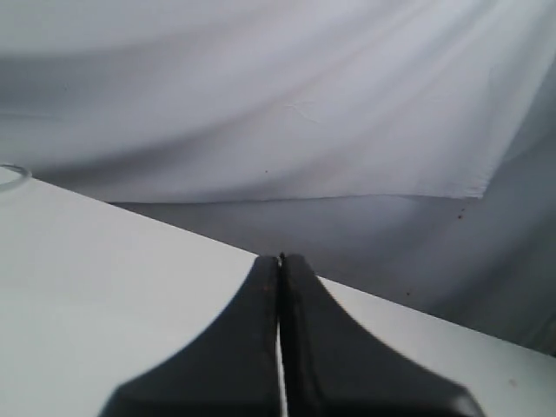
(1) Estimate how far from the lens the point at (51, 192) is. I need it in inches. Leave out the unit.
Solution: 26.7
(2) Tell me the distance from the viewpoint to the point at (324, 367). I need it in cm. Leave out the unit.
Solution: 6.4
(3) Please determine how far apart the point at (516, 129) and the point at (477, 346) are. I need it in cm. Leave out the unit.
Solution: 51.9
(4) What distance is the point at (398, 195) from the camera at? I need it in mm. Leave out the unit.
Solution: 1076
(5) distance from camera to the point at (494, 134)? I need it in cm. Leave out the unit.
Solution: 102.3
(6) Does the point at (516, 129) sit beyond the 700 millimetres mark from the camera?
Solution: Yep.
